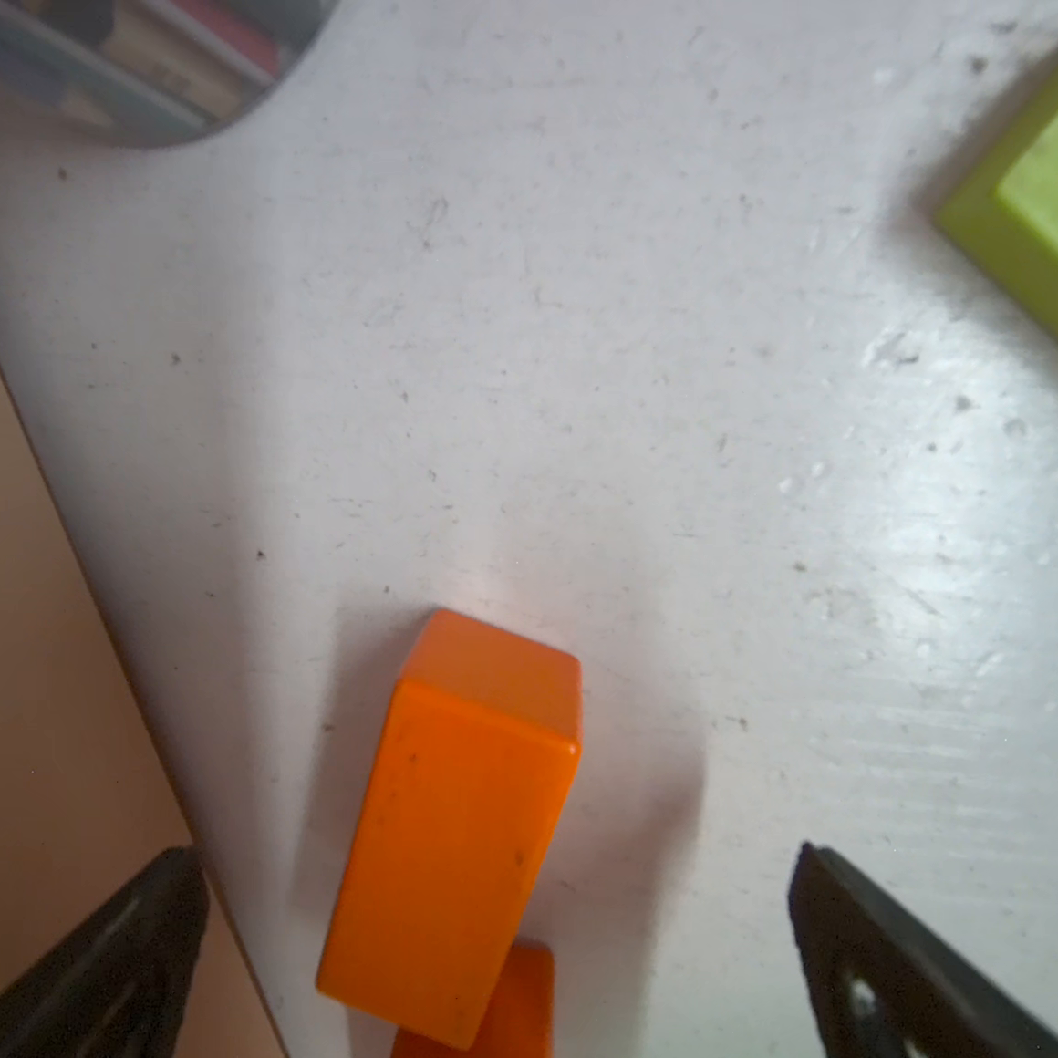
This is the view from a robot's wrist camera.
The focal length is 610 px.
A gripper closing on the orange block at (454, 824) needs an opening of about three centimetres.
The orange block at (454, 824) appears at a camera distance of nine centimetres.
